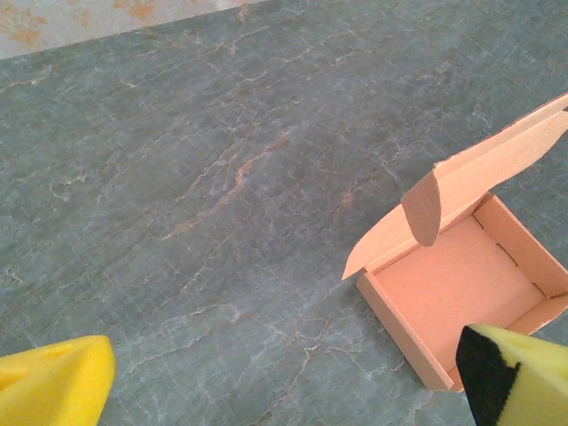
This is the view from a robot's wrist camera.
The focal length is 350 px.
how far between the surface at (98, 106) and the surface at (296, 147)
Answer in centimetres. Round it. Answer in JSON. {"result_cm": 24}
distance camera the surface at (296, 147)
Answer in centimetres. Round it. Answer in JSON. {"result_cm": 39}
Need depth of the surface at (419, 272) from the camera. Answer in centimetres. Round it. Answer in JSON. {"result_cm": 32}
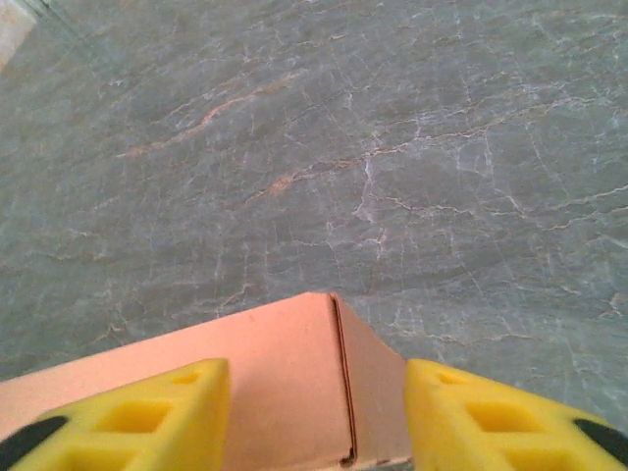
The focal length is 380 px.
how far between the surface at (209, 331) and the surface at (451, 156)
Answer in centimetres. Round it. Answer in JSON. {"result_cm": 17}
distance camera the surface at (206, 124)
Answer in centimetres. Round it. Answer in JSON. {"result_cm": 32}
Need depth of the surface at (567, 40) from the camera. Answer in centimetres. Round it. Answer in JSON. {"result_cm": 23}
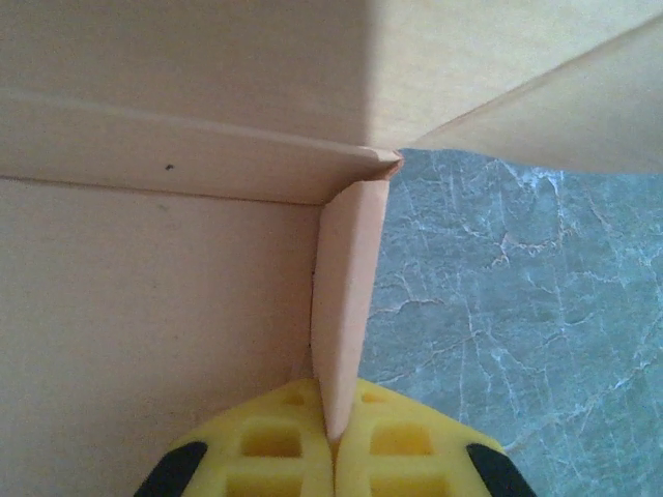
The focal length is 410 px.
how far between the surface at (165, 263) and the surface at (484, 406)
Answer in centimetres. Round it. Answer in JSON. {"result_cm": 11}
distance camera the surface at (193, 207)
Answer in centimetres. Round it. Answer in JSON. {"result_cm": 9}
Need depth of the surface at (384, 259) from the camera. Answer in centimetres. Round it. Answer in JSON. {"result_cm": 12}
